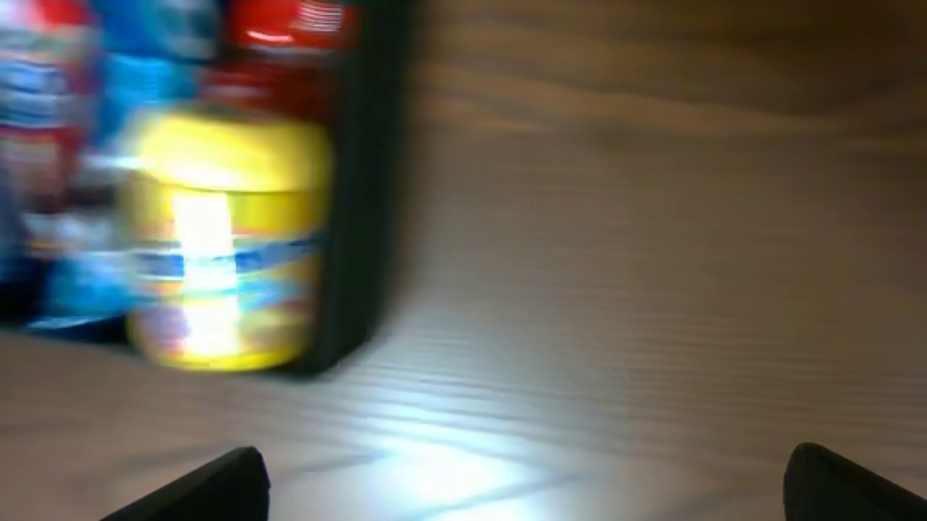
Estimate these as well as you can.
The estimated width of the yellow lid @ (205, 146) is 2.9 centimetres.
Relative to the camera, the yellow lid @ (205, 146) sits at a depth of 17.6 centimetres.
